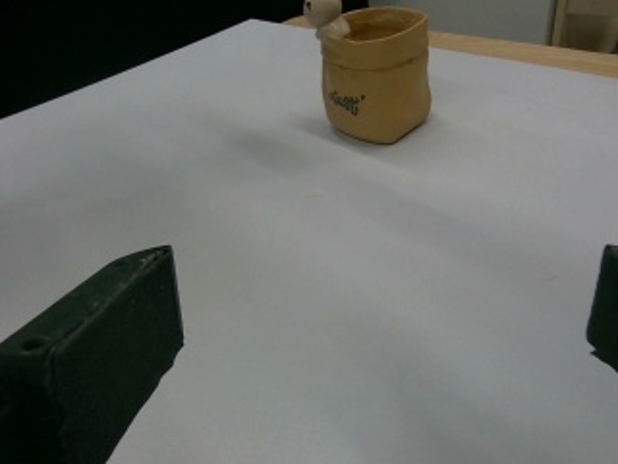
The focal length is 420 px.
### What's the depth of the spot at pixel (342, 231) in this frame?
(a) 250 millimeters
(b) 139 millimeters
(a)

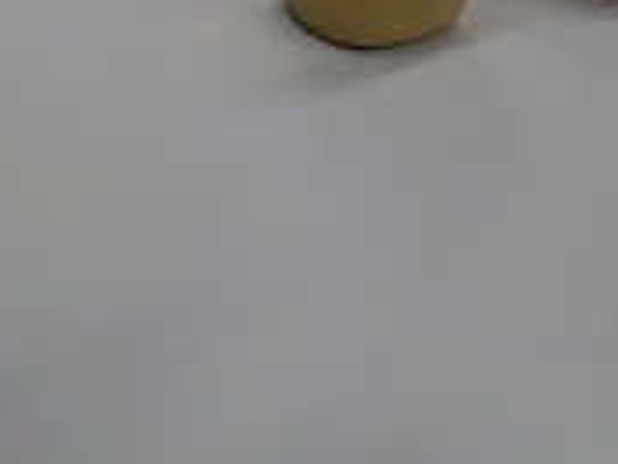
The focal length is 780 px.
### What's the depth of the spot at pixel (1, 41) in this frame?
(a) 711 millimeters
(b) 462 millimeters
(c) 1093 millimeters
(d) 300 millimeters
(d)

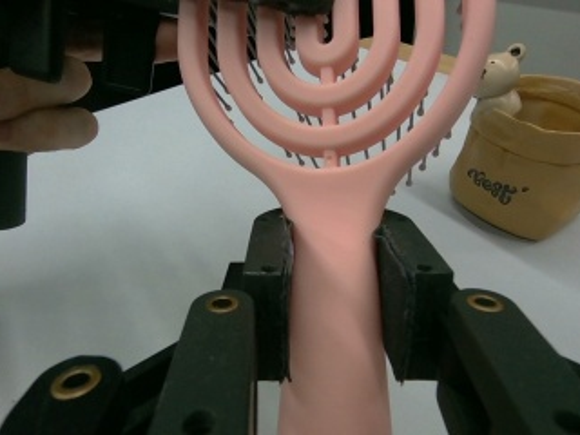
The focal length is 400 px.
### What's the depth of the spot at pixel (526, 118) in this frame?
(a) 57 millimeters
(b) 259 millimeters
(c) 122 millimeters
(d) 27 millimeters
(b)

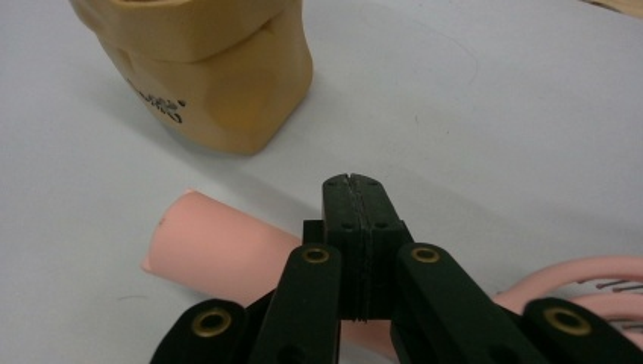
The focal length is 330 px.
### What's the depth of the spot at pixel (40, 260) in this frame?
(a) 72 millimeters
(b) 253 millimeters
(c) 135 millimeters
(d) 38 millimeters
(c)

